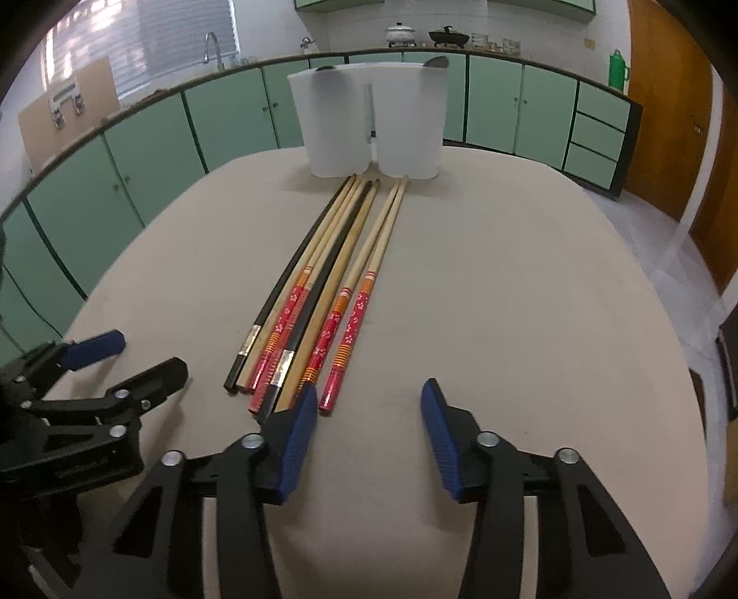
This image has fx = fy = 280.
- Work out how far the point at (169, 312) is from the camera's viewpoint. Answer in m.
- approximately 0.17 metres
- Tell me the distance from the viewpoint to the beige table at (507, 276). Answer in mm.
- approximately 169 millimetres
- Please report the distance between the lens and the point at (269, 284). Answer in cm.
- approximately 18 centimetres
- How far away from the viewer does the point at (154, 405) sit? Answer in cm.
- approximately 11 centimetres
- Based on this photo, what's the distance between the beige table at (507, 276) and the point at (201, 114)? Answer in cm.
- approximately 152 centimetres
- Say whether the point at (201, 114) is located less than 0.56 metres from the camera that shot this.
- no
